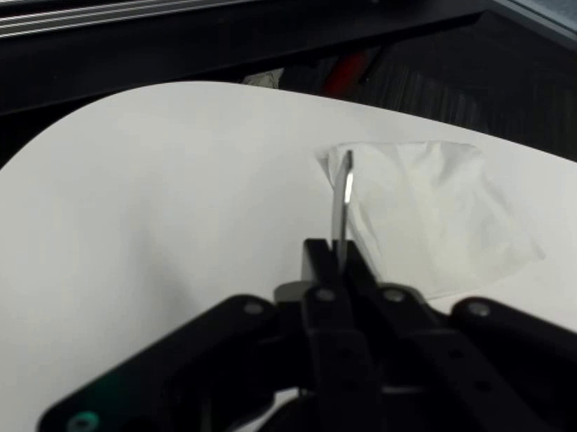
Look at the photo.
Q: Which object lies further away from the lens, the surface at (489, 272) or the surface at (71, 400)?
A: the surface at (489, 272)
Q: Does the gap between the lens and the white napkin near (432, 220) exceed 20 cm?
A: yes
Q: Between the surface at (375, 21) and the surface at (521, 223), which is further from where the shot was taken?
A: the surface at (375, 21)
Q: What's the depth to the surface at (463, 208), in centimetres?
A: 33.2 cm
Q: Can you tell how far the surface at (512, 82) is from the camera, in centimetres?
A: 176.7 cm
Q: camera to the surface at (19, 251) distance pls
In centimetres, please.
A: 23.0 cm
